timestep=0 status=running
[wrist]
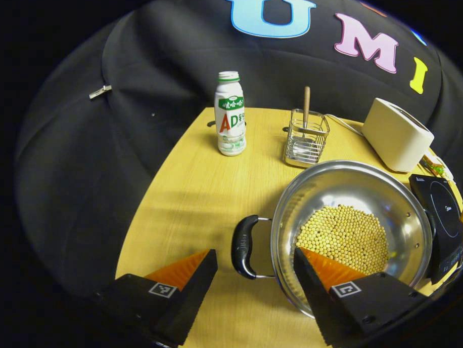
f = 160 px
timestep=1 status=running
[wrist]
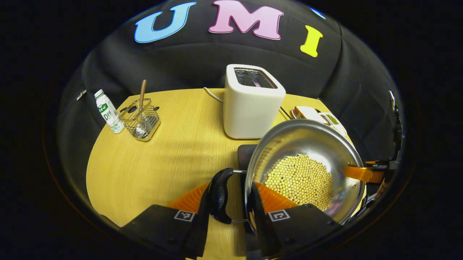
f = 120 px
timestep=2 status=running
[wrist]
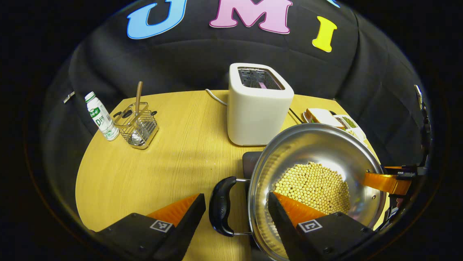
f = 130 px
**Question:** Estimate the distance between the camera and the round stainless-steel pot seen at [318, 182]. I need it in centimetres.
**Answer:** 17.8

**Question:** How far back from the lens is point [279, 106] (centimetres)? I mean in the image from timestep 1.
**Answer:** 22.9

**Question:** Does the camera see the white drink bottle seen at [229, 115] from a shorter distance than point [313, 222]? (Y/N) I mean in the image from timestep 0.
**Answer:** N

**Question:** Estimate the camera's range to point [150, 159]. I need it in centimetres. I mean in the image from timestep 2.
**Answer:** 28.1

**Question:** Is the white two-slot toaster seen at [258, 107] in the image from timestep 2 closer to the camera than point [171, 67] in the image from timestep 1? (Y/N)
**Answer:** Y

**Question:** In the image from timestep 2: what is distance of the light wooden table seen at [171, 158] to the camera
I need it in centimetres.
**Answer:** 29.1

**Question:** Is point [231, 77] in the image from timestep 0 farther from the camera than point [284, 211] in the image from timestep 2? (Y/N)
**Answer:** Y

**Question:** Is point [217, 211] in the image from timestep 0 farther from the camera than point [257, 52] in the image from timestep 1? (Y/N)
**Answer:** N

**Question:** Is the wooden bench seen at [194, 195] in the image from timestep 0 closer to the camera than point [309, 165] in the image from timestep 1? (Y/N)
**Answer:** N

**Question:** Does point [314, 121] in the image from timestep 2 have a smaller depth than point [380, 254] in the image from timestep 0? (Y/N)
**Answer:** N

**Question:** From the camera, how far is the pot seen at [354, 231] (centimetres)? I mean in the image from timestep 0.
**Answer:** 20.1

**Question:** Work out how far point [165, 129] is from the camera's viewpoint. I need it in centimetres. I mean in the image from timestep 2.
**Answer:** 36.4

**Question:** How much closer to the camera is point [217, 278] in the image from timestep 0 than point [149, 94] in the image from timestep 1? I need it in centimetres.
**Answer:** 30.3

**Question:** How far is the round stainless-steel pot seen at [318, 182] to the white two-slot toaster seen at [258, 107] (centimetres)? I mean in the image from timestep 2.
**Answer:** 19.4

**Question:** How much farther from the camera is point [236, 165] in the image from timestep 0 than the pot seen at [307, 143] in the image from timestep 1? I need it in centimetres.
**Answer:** 11.7

